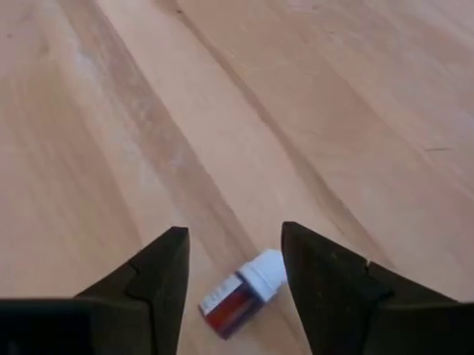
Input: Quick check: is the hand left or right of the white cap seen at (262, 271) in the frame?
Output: Left.
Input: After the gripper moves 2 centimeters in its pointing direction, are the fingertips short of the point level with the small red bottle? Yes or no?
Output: No.
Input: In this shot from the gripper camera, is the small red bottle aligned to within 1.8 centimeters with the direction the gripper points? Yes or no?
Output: No.
